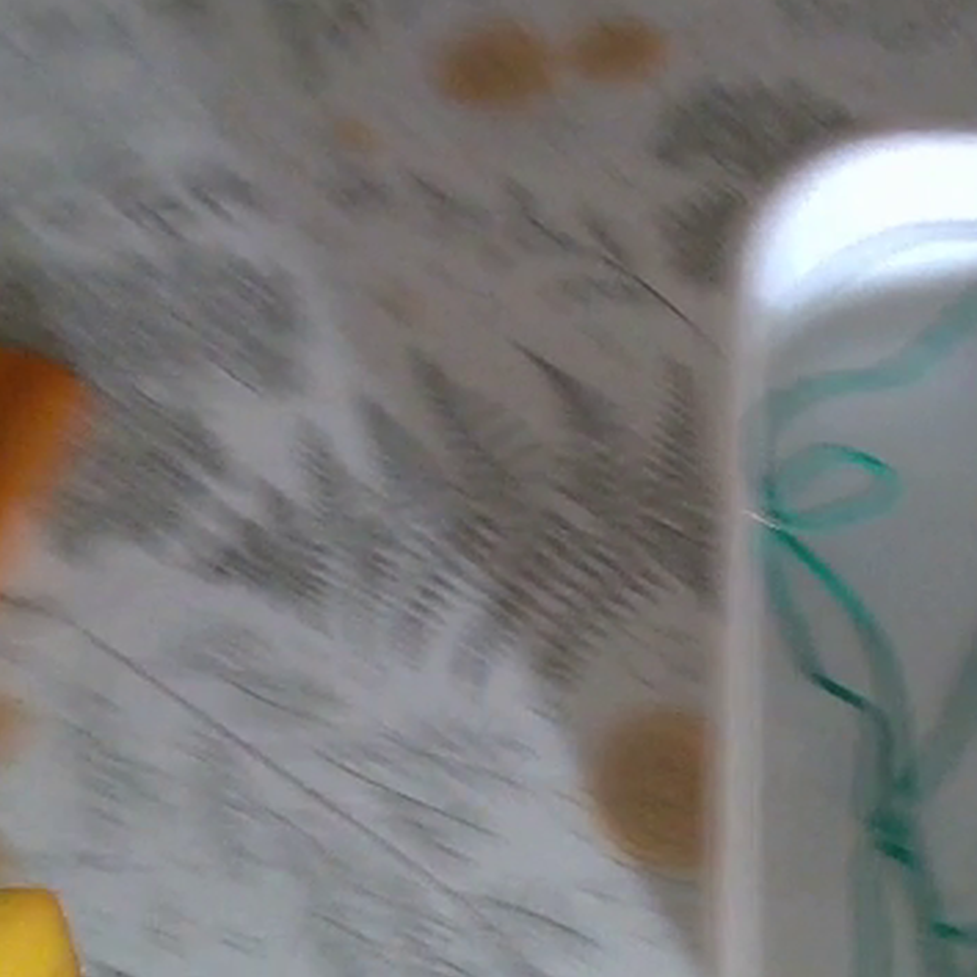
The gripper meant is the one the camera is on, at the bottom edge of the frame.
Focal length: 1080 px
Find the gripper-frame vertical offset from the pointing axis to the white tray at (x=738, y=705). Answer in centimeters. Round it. Down 8 cm.
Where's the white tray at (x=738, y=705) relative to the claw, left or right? Right.
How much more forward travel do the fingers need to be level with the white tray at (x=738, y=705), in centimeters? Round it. 15 cm.
